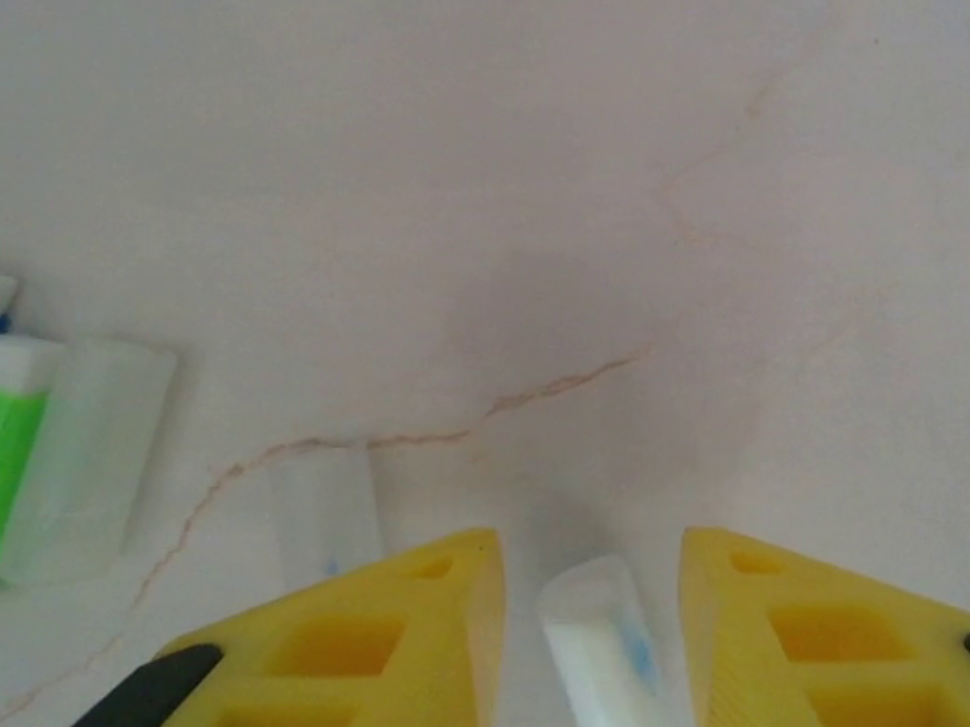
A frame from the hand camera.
- After a vertical flip of this frame, where would the translucent white pen cap at (x=108, y=393) appear: right or left?
- Left.
- To tap the green pen at (x=21, y=361) on the edge nearest to the gripper, which edge should the gripper aim for, left or right as seen by the camera?
- Right.
- Of the two upright gridlines in a rule-of-thirds overlay, which one, left or right, is more distant from the translucent white pen cap at (x=108, y=393)?
- Right.
